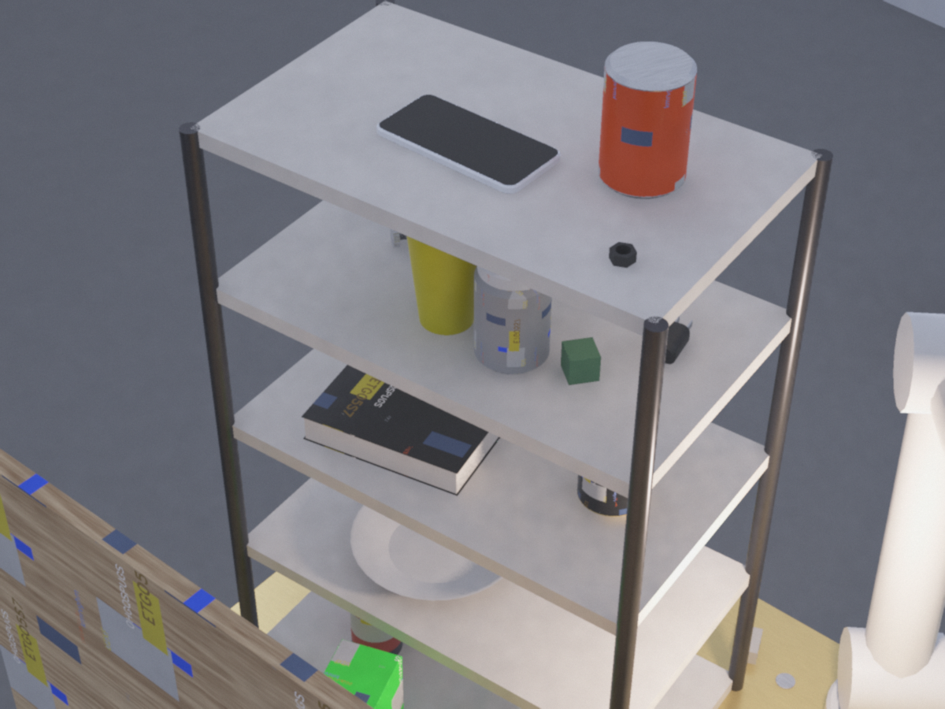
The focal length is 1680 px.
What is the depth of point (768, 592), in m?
3.02
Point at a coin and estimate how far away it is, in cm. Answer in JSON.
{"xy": [785, 681], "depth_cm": 190.8}
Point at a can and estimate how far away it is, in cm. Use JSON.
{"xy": [646, 119], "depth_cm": 134.0}
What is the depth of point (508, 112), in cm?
149.6
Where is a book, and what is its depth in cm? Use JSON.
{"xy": [396, 432], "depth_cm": 164.4}
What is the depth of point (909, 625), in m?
1.71
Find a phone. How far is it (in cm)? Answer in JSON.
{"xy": [469, 143], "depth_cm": 144.2}
